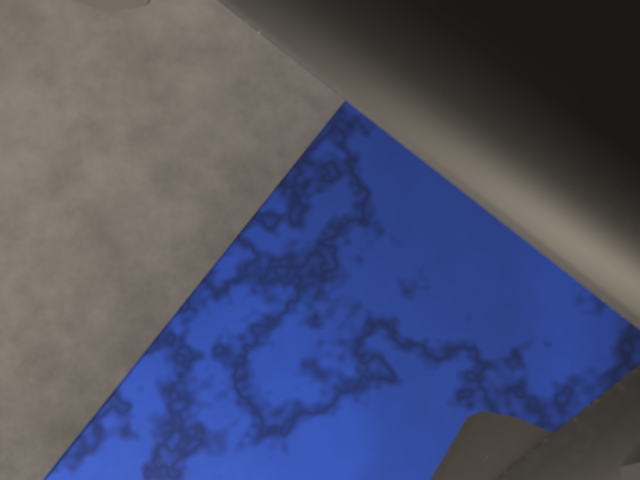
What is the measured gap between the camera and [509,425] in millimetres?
746

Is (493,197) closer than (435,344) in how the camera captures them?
Yes

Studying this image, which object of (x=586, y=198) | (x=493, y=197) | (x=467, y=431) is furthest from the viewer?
(x=467, y=431)

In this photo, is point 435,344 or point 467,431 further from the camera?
point 435,344

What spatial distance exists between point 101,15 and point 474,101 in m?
1.748

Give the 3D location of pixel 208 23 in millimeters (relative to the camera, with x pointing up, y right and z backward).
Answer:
(260, -134, -2046)

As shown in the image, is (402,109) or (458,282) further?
(458,282)

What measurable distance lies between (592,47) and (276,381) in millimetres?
667

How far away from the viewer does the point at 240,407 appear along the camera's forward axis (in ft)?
3.189

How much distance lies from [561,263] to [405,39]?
0.187ft

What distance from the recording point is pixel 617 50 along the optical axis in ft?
1.056

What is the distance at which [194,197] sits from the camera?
1.970m

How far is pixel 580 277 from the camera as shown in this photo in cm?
35.2

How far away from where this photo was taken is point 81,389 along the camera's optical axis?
189.2cm

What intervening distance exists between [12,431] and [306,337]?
96.1cm

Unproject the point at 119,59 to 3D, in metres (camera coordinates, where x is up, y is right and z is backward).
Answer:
(0.215, -0.238, -2.030)

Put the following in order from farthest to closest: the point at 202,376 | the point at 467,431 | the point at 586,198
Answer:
the point at 202,376 > the point at 467,431 > the point at 586,198

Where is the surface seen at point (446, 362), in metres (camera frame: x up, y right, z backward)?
(-0.070, 0.073, -0.981)

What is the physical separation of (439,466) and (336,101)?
126.2 centimetres

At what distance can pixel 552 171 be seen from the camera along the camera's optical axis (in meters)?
0.332

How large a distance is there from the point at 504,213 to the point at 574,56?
0.145 feet

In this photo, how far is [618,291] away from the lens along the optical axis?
0.334 meters

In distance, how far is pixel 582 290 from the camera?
996mm
